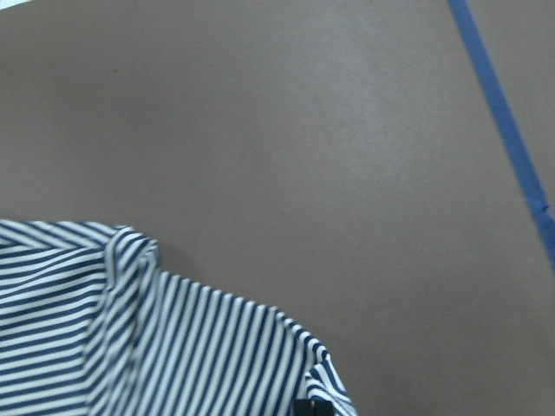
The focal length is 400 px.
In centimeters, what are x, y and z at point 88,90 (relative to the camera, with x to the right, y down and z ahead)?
(-12.4, -7.6, 26.2)

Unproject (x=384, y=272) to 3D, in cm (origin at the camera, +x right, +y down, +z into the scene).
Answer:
(5.5, 3.4, 20.7)

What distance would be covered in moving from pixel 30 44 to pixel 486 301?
1.077 ft

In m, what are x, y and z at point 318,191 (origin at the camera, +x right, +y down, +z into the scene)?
(0.022, -0.009, 0.223)

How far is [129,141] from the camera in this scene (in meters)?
0.249

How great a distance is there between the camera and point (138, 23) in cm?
27.0

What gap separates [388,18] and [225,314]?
0.651ft

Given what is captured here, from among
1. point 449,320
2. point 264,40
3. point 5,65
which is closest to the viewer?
point 449,320

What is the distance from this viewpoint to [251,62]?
250 mm

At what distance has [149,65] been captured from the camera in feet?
0.854

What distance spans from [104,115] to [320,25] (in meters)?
0.148

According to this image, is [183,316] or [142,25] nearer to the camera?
[183,316]

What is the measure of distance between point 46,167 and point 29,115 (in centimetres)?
4.2

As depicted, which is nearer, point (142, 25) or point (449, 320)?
point (449, 320)

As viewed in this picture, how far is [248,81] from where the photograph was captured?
0.247 m

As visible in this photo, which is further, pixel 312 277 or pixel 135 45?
pixel 135 45

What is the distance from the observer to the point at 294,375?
0.195 meters

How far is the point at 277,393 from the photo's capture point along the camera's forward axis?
7.61 inches

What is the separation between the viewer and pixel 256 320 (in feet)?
0.673

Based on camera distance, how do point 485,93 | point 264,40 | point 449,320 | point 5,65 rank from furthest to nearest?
point 5,65 > point 264,40 > point 485,93 > point 449,320

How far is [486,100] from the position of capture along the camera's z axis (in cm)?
22.2

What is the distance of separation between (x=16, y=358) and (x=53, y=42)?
20.5 centimetres

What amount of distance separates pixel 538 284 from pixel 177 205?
193 mm
